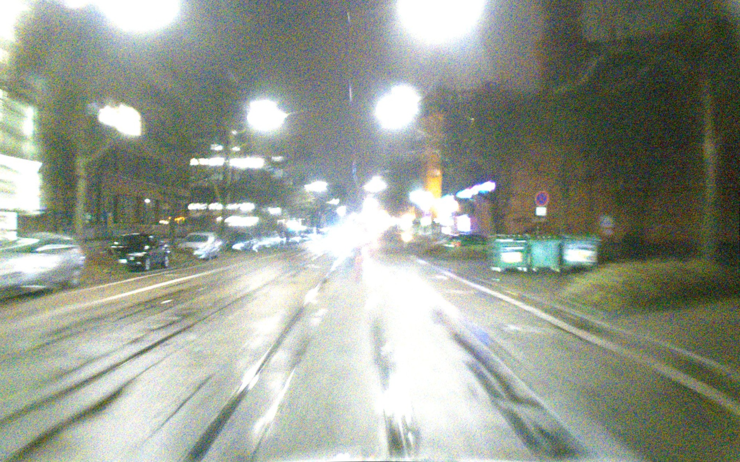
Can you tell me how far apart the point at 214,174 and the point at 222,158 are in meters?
3.04

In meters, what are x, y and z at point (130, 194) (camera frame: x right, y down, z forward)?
(-23.73, -3.01, 60.21)

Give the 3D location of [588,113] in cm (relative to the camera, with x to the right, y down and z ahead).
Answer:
(810, -412, 2371)

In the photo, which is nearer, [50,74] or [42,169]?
[50,74]

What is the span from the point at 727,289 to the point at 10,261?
1640 centimetres

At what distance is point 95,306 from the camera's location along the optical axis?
13352 millimetres

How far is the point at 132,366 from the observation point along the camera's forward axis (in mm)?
7448

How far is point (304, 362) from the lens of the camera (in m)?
7.36

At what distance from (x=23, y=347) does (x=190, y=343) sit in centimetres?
227

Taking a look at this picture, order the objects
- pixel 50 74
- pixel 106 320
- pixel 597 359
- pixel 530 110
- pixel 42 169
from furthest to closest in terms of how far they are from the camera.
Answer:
1. pixel 42 169
2. pixel 530 110
3. pixel 50 74
4. pixel 106 320
5. pixel 597 359

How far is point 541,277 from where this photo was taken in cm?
2353

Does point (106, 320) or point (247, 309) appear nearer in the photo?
point (106, 320)

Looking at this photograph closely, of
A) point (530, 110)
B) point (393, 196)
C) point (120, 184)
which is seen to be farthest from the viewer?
point (393, 196)

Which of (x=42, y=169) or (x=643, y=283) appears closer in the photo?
(x=643, y=283)

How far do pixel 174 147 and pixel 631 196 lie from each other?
104 ft

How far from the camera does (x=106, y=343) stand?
29.2 feet

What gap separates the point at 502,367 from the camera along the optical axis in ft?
24.2

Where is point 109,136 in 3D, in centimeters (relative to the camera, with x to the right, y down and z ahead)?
(-998, -323, 2329)

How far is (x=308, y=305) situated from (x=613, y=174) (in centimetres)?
2860

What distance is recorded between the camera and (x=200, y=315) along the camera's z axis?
12.0 m

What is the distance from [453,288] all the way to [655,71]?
8.35 meters

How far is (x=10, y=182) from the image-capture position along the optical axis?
102ft

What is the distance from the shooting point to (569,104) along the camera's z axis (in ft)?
80.0
